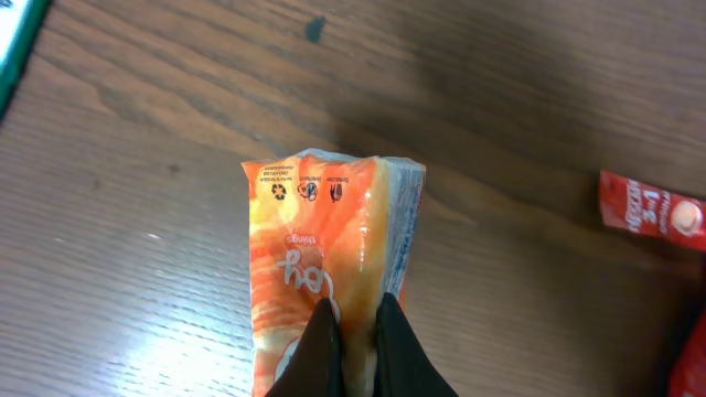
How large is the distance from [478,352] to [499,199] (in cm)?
8.5

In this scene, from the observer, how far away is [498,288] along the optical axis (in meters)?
0.20

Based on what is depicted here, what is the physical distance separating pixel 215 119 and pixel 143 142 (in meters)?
0.04

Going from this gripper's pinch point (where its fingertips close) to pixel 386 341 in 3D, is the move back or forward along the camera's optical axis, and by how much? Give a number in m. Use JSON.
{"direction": "back", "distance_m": 0.025}

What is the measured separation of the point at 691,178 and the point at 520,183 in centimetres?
11.3

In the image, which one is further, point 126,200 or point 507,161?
point 507,161

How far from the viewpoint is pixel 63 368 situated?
16.8 centimetres

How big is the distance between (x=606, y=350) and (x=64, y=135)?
0.31 m

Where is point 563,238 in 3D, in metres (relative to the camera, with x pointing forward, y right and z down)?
(0.204, 0.122, 0.024)

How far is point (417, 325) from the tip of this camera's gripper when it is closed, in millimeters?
107

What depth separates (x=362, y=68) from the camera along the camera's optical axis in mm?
198

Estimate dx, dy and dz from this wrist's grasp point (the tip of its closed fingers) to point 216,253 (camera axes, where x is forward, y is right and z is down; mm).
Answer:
(86, -67, -6)

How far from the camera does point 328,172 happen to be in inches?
3.35

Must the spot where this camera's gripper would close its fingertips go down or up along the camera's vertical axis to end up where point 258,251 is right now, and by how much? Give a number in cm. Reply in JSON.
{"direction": "up", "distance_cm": 2.0}

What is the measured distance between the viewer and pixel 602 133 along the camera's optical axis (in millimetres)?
212

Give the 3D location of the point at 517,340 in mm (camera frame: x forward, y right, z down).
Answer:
(196, 93, 79)

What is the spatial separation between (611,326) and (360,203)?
8.09 inches

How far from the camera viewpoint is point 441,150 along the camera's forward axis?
0.654ft

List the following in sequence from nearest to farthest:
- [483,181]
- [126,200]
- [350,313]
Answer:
[350,313]
[126,200]
[483,181]

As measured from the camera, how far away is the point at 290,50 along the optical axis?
0.636ft

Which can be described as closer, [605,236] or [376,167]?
[376,167]

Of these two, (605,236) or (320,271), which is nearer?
(320,271)

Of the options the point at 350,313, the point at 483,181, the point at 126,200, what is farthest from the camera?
the point at 483,181

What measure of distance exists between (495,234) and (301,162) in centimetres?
14.7

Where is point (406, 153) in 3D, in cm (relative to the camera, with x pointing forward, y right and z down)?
(19.7, 3.1, -2.4)

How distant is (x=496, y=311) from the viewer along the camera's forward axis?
19.6cm

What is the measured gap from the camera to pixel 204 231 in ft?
0.59
